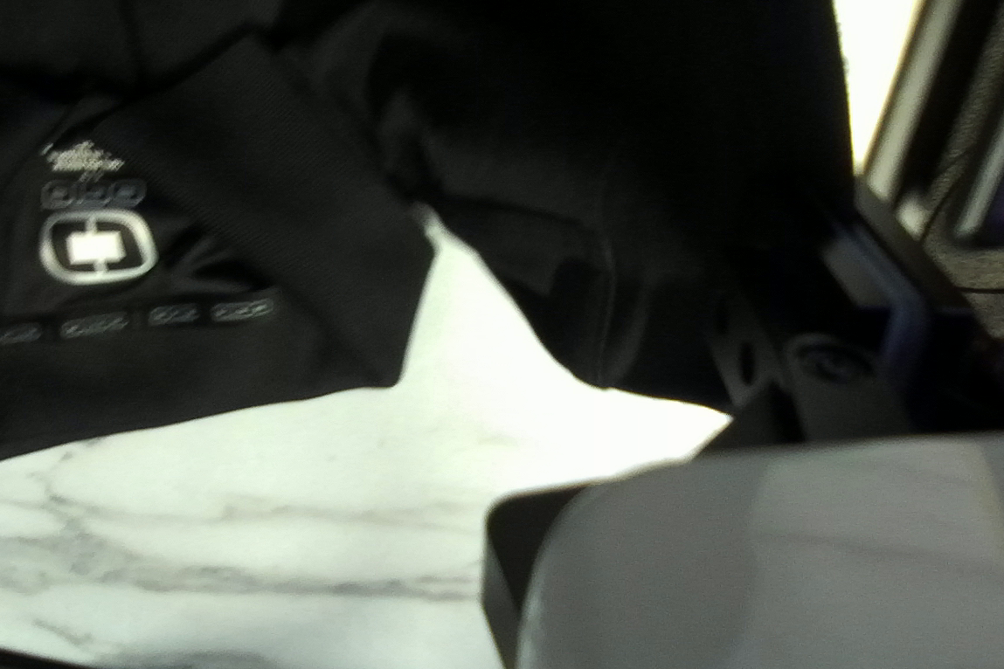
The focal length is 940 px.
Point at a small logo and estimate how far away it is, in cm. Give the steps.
Location: (97, 242)
Endpoints: (39, 249), (154, 243)
Apparent size = sqrt((154 - 39)**2 + (249 - 243)**2) = 115 px
Physical size ~ 3.8 cm
Depth = focal length * physical size / apparent size = 940 * 3.8 / 115 = 31.1 cm
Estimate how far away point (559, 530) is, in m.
0.076
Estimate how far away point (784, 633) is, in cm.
6.4
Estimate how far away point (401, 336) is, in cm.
30.5
